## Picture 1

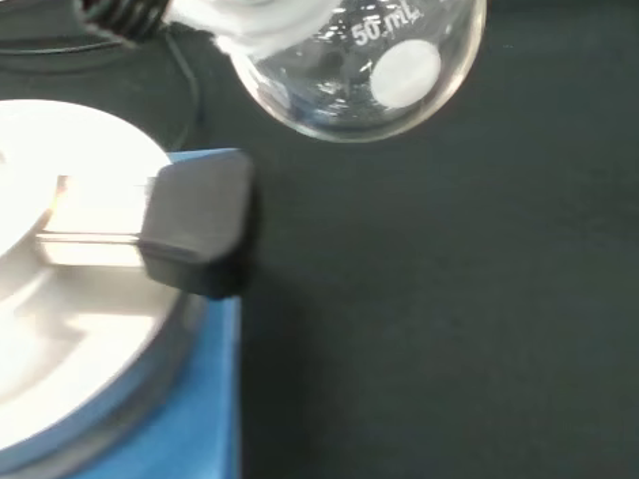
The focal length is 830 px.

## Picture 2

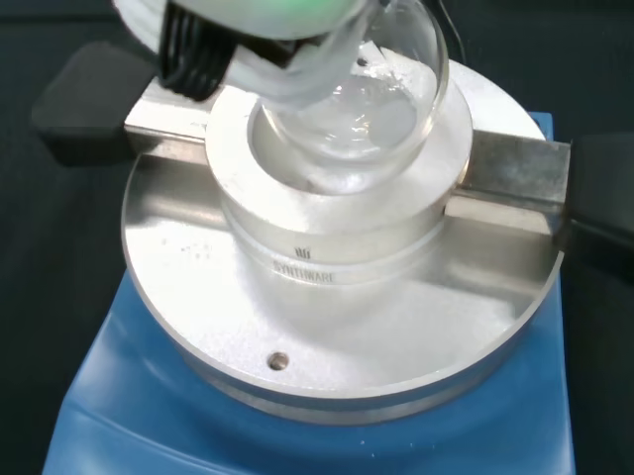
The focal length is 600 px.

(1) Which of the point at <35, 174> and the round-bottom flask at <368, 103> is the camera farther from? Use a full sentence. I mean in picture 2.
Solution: Depth comparison of the point at <35, 174> and the round-bottom flask at <368, 103>: the farther is the point at <35, 174>.
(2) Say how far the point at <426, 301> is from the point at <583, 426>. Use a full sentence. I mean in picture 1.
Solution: Going straight from the point at <426, 301> to the point at <583, 426> covers 0.08 m.
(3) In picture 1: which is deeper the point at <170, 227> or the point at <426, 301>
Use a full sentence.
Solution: Out of the point at <170, 227> and the point at <426, 301>, the one further from the camera is the point at <426, 301>.
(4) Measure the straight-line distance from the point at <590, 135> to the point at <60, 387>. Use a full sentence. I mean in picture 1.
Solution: The actual distance between the point at <590, 135> and the point at <60, 387> is close to 0.28 m.
